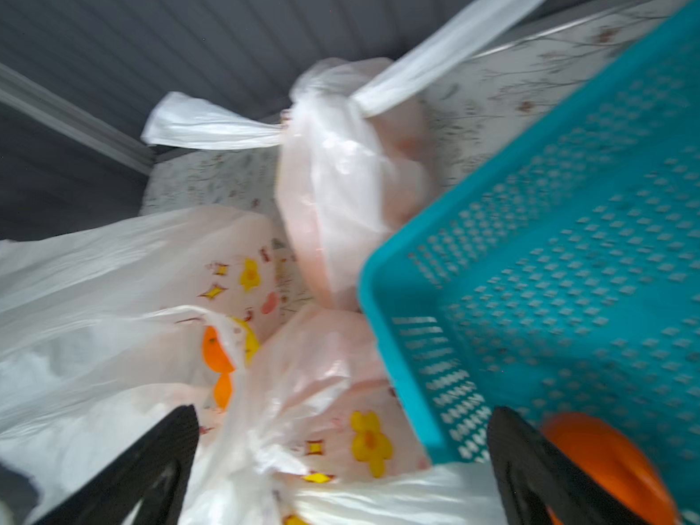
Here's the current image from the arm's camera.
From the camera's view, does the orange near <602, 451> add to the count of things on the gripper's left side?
no
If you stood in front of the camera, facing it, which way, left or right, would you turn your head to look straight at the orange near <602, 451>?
left
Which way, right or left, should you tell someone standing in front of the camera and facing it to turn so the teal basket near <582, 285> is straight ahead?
left
